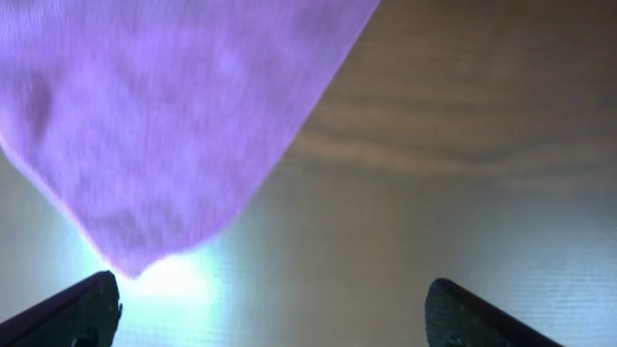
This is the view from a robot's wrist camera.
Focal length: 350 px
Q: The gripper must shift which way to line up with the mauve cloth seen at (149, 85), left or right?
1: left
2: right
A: 1: left
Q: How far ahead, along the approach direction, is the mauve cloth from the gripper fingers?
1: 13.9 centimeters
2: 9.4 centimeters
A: 1: 13.9 centimeters
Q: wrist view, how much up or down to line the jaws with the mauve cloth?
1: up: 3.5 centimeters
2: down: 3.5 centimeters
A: 1: up: 3.5 centimeters
